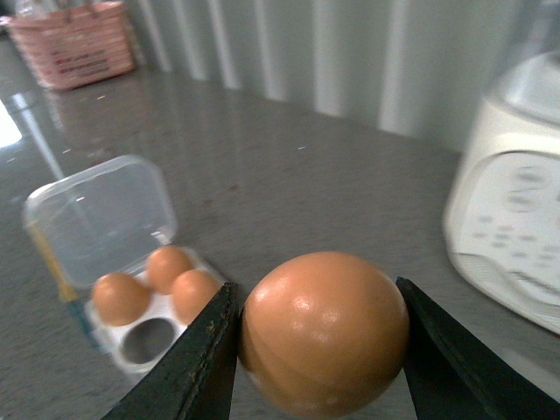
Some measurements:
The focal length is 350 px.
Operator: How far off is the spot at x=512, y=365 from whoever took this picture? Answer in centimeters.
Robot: 25.9 cm
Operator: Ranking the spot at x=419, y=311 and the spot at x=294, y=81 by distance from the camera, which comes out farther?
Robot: the spot at x=294, y=81
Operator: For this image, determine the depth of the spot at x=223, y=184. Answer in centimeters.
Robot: 51.4 cm
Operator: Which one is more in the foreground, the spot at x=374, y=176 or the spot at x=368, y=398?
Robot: the spot at x=368, y=398
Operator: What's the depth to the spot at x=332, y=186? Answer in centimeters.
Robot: 48.9 cm
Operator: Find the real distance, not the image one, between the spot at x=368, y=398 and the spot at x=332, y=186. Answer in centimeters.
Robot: 42.1 cm
